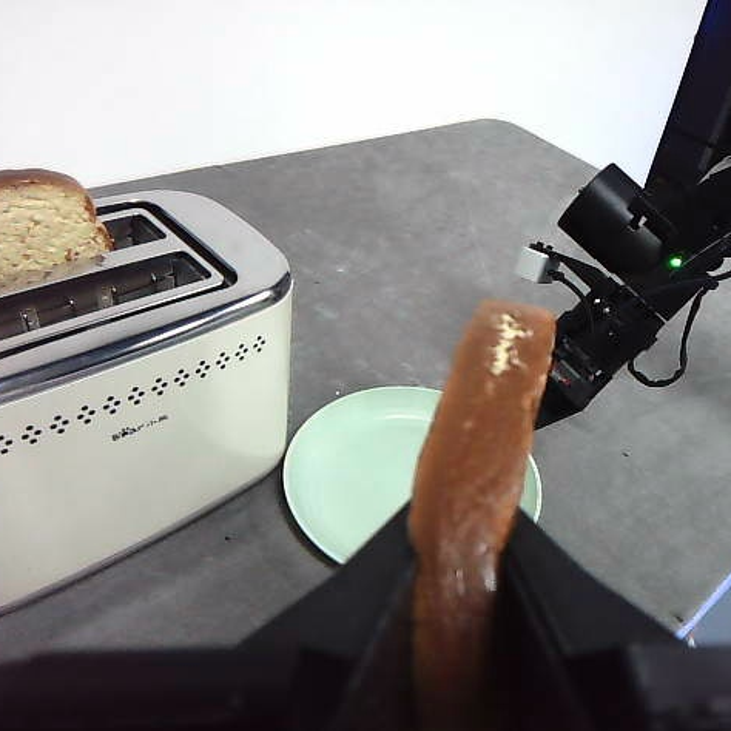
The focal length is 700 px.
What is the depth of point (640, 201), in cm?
49.7
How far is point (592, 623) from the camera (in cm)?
8.3
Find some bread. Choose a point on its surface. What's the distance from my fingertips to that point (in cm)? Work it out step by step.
Where the fingertips would meet: pixel (458, 512), depth ≈ 13.3 cm
Bread: pixel (26, 227), depth ≈ 40.4 cm
Ahead = object depth - fingertip depth = 40.4 - 13.3 = 27.1 cm
Right of the fingertips ≈ -24.7 cm
Down from the fingertips ≈ -10.9 cm
Total distance = √(ahead² + right² + down²) = √(27.1² + (-24.7)² + (-10.9)²) = 38.3 cm
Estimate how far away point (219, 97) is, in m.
0.91
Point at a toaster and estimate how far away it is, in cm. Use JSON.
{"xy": [124, 386], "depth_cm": 37.5}
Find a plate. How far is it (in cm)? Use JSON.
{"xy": [349, 463], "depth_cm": 56.2}
